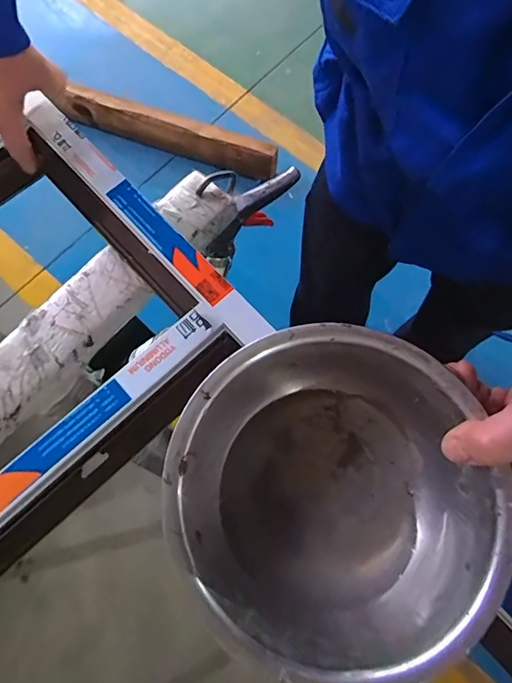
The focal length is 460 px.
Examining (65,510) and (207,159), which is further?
(207,159)

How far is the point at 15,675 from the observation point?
110.8cm

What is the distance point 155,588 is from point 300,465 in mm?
1063

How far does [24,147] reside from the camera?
1.454 feet

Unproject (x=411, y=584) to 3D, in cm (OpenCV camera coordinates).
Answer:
(10.0, 15.5, 30.2)

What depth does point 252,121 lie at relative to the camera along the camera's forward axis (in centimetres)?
147.8

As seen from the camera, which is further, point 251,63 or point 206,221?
point 251,63

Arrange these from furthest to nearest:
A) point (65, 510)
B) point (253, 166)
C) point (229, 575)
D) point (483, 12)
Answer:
point (253, 166) > point (65, 510) > point (229, 575) > point (483, 12)

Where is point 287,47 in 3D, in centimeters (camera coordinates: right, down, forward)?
(11.1, -103.2, 155.1)

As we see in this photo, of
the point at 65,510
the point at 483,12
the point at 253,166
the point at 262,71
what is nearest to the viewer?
the point at 483,12

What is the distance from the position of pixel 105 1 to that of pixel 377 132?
178.9cm

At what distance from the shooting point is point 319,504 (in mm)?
337

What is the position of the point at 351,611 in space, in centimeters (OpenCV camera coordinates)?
(6.1, 16.9, 30.0)

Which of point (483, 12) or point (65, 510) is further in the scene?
point (65, 510)

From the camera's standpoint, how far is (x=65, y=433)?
37.8 centimetres

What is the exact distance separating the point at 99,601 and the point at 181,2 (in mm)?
1976

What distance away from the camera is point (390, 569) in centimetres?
31.6

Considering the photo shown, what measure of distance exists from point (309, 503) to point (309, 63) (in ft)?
5.212

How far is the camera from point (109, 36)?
1724 mm

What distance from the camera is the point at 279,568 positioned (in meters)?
0.314

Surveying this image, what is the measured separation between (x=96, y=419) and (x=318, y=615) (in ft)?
0.711

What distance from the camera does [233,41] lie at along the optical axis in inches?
62.46

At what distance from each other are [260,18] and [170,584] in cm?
183.8
